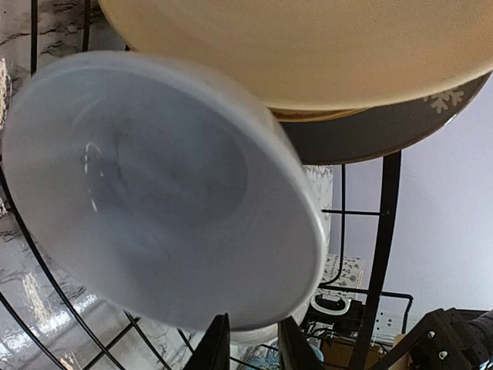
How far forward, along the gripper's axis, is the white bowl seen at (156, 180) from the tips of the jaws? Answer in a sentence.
The white bowl seen at (156, 180) lies ahead of the gripper tips, along the gripper axis, by 47 millimeters.
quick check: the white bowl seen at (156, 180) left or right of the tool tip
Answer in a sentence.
To grasp the white bowl seen at (156, 180), the jaws have to slide left.
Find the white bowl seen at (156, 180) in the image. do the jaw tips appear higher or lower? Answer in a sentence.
In the image, the jaw tips appear lower than the white bowl seen at (156, 180).
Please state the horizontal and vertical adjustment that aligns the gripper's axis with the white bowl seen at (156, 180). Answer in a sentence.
Aligning the claw with the white bowl seen at (156, 180) in the gripper frame takes 47 millimeters to the left and 42 millimeters up.
